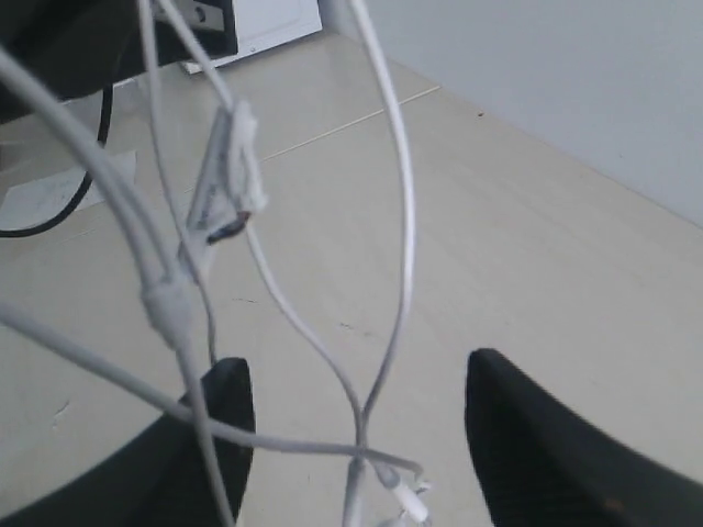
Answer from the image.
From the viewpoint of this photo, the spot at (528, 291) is 52.8 cm away.
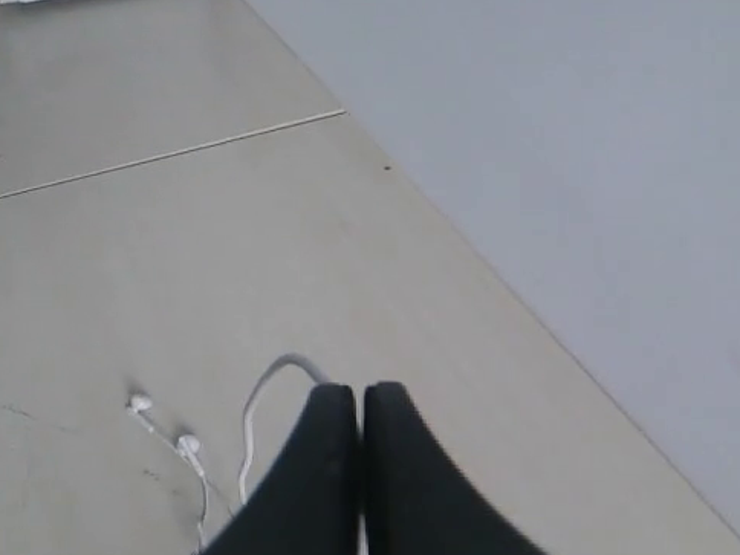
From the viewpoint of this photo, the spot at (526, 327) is 68.1 cm away.
